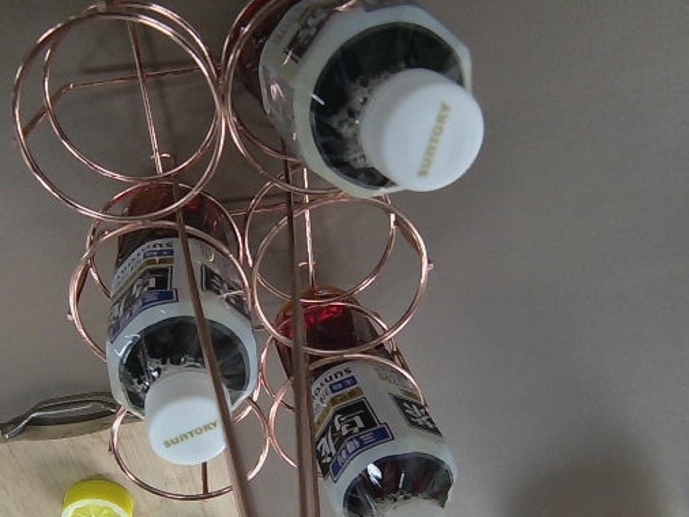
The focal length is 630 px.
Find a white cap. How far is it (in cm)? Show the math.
Position in the image: (422, 121)
Edge pixels: (372, 93), (470, 165)
Apparent size = √((470 − 372)² + (165 − 93)²) = 122 px
Physical size ≈ 3.7 cm
Distance = focal length × physical size ÷ apparent size = 630 × 3.7 ÷ 122 = 19.1 cm
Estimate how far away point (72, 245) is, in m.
0.42
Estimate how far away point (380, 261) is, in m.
0.42
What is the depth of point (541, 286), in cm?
45.1
